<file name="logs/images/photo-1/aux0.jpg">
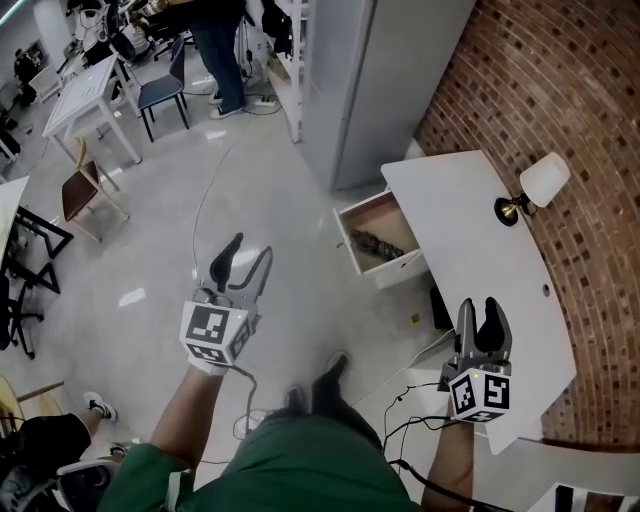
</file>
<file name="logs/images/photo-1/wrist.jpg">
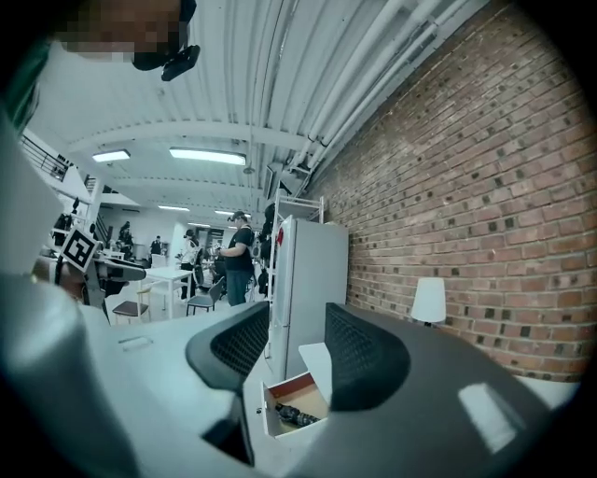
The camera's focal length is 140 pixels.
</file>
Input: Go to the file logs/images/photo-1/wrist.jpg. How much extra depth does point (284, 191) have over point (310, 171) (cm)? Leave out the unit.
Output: 37
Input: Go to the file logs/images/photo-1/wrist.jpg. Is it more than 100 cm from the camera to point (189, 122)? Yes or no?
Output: yes
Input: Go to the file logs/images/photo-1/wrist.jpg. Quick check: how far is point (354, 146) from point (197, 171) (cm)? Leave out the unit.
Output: 315
